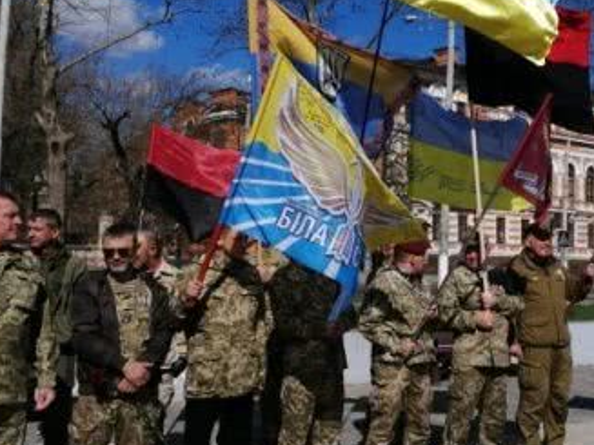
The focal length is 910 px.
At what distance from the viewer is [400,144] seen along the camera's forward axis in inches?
953

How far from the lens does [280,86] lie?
5.64 meters

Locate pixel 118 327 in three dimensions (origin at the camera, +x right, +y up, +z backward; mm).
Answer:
(-1061, -631, -5683)

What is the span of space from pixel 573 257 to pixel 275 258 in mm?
66470

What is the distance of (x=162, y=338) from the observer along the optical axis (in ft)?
18.7

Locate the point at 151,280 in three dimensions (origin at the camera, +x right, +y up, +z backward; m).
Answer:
(-0.91, -0.36, -5.91)

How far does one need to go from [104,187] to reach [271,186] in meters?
34.7

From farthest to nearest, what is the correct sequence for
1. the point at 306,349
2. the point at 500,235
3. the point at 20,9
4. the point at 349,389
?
the point at 500,235 > the point at 20,9 > the point at 349,389 > the point at 306,349

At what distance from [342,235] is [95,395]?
175cm

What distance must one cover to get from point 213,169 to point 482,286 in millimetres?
2948

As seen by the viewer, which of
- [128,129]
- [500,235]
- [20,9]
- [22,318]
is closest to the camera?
[22,318]

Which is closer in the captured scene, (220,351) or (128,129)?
(220,351)

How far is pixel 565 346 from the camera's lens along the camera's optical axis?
7.72 m

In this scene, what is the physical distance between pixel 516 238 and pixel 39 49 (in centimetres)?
5654

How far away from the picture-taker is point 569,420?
9958mm

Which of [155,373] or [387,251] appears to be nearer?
[155,373]

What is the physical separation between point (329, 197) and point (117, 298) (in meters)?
1.43

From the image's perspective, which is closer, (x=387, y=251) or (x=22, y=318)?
(x=22, y=318)

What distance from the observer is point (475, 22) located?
6.96m

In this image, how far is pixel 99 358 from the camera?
218 inches

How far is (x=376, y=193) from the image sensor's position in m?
5.93

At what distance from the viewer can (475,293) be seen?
7.28 m

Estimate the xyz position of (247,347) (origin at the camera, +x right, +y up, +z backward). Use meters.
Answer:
(-0.31, -0.80, -5.99)
